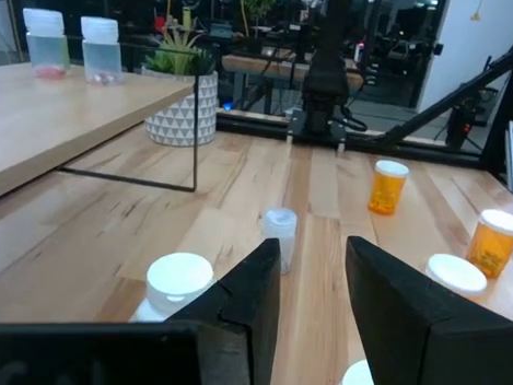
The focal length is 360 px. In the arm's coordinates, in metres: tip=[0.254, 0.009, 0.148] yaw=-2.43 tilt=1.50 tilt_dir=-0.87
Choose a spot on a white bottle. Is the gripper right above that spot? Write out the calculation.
White bottle: pixel (100, 28)
Going straight down, the gripper lands: below the picture
Offset right in the picture ≈ -0.193 m
Offset up in the picture ≈ 0.279 m
Picture right, in the arm's axes = (cos(yaw), sin(yaw)) = (cos(-2.43), sin(-2.43)) = (-0.757, -0.653)
Picture up, in the arm's axes = (-sin(yaw), cos(yaw)) = (0.653, -0.757)
Move = offset right × picture right + offset up × picture up = -0.193 × (-0.757, -0.653) + 0.279 × (0.653, -0.757) = (0.328, -0.085) m
New position = tip + move = (0.254, 0.009) + (0.328, -0.085) = (0.582, -0.076) m
Length of the move = √(0.328² + (-0.085)²) = 0.339 m
Lined up (within 0.02 m)? 0.339 ≥ 0.02, so no
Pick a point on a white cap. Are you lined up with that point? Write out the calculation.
White cap: pixel (450, 269)
Going straight down, the gripper lands: below the picture
Offset right in the picture ≈ 0.136 m
Offset up in the picture ≈ 0.138 m
Picture right, in the arm's axes = (cos(yaw), sin(yaw)) = (cos(-2.43), sin(-2.43)) = (-0.757, -0.653)
Picture up, in the arm's axes = (-sin(yaw), cos(yaw)) = (0.653, -0.757)
Move = offset right × picture right + offset up × picture up = 0.136 × (-0.757, -0.653) + 0.138 × (0.653, -0.757) = (-0.013, -0.193) m
New position = tip + move = (0.254, 0.009) + (-0.013, -0.193) = (0.241, -0.184) m
Length of the move = √((-0.013)² + (-0.193)²) = 0.193 m
Lined up (within 0.02 m)? 0.193 ≥ 0.02, so no
